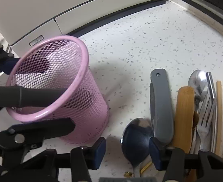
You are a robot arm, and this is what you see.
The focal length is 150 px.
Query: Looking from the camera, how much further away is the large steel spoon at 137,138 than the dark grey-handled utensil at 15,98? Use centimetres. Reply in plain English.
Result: The front-to-back separation from the dark grey-handled utensil at 15,98 back to the large steel spoon at 137,138 is 4.1 centimetres.
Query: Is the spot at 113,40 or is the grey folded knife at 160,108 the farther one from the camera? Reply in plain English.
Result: Of the spot at 113,40 and the grey folded knife at 160,108, the more remote from the camera is the spot at 113,40.
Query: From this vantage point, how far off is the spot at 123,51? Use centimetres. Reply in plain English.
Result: The distance from the camera to the spot at 123,51 is 24.4 centimetres.
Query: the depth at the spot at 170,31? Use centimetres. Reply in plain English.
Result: The z-distance from the camera to the spot at 170,31 is 25.4 centimetres.
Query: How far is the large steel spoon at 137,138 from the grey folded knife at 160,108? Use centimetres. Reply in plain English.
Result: A straight line from the large steel spoon at 137,138 to the grey folded knife at 160,108 would be 5.2 centimetres long.
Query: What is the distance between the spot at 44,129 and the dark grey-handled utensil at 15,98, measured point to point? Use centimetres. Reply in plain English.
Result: The 3D distance between the spot at 44,129 and the dark grey-handled utensil at 15,98 comes to 3.4 centimetres.
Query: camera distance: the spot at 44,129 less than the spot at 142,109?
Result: yes
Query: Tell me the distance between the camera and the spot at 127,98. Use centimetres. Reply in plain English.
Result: The spot at 127,98 sits 19.7 centimetres from the camera.
